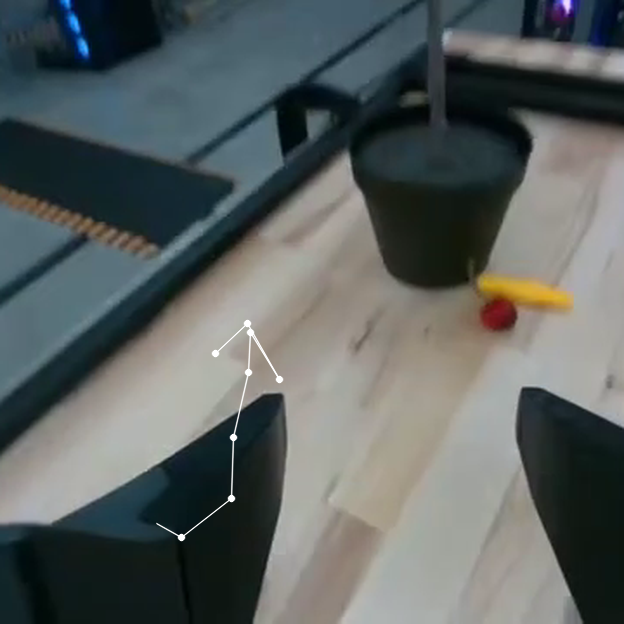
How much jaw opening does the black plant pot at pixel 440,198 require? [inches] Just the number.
3.7
